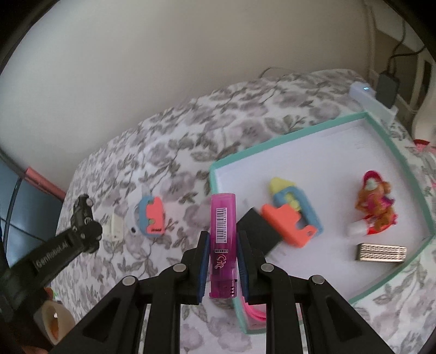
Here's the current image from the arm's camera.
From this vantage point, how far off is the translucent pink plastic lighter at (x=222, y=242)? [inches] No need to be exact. About 4 in.
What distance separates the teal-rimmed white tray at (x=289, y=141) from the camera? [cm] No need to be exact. About 23 cm.
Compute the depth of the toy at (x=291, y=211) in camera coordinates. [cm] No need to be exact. About 18 cm.
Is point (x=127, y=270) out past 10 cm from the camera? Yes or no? Yes.
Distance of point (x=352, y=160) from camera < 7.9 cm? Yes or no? No.
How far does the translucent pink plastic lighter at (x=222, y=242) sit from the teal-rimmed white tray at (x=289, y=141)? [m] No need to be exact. About 0.19 m.
